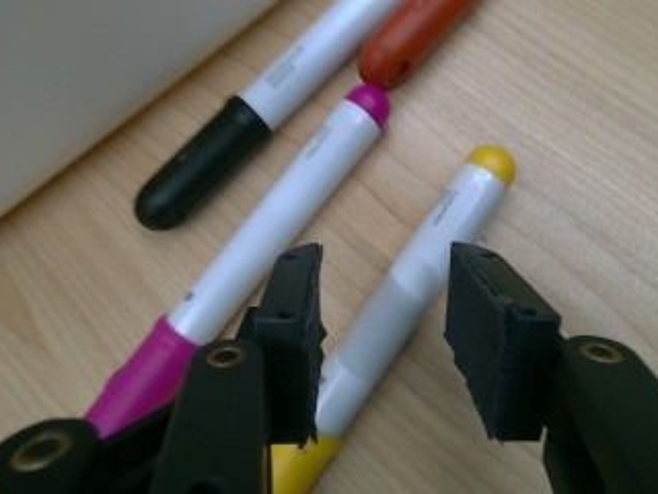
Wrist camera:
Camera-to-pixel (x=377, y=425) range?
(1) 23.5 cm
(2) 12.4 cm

2

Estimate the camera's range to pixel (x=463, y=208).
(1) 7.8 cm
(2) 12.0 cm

2

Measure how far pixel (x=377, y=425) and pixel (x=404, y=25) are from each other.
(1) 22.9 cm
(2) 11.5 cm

2

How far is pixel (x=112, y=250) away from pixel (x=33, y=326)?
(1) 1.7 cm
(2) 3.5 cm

2

